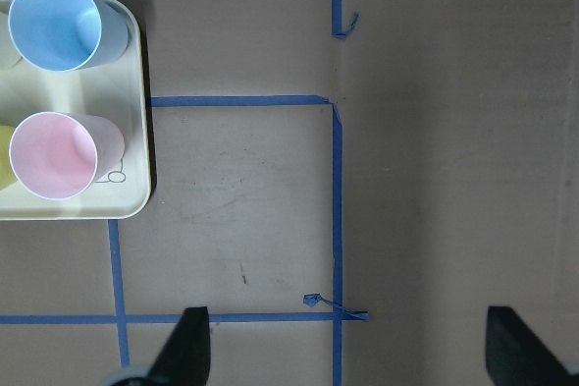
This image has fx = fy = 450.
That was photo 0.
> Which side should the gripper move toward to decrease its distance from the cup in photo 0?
left
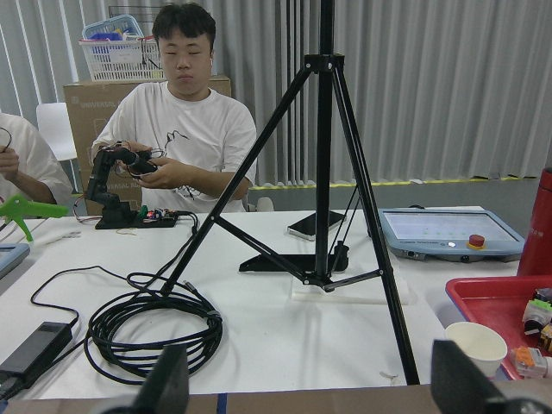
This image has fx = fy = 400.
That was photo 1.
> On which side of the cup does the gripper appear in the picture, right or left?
left
